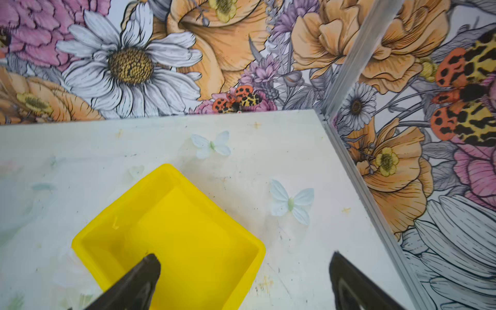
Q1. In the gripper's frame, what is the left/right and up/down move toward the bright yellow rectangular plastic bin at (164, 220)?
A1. Left by 0.153 m; down by 0.164 m

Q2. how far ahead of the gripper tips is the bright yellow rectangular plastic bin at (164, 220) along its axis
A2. Roughly 0.197 m

